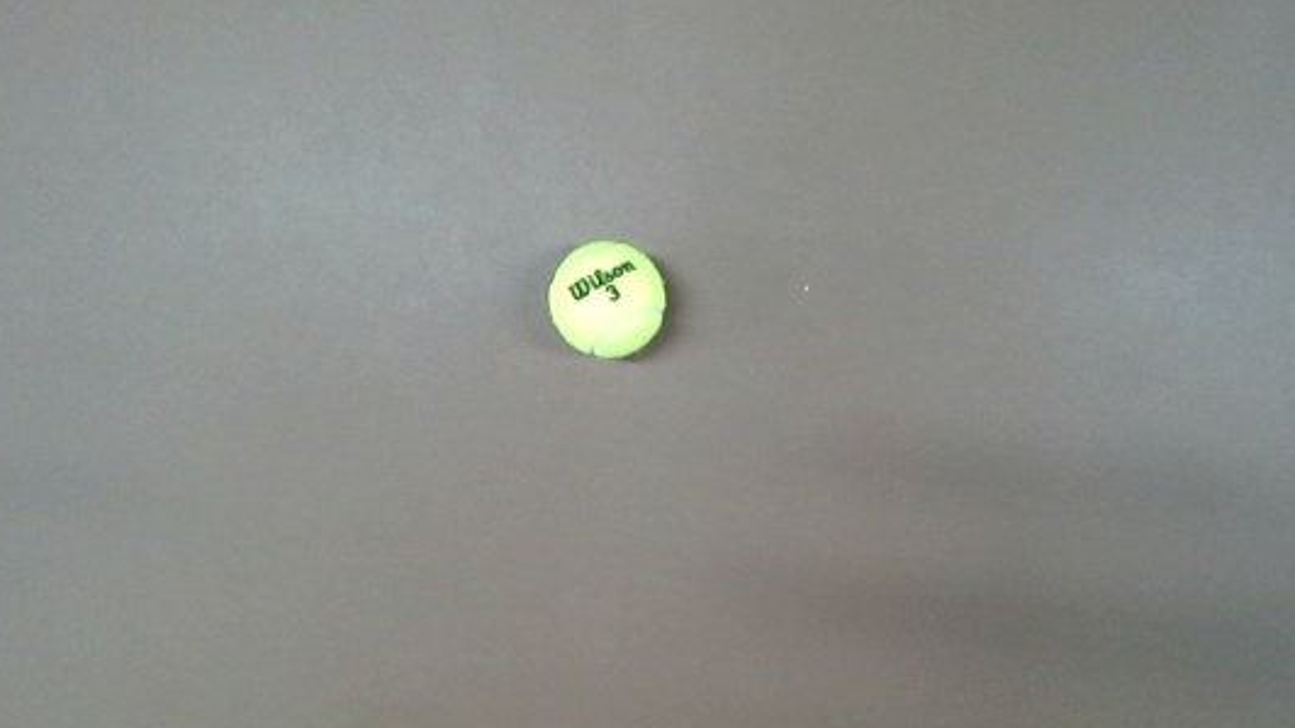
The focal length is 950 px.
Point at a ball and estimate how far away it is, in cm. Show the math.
Location: (609, 300)
Edges: (548, 300), (668, 300)
Span in the image = 668 - 548 = 120 px
Real span ≈ 6.9 cm
Distance = focal length · real span / span in the image = 950 · 6.9 / 120 = 54.6 cm
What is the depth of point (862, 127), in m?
0.576
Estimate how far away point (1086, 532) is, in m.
0.612
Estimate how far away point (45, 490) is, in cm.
63.5
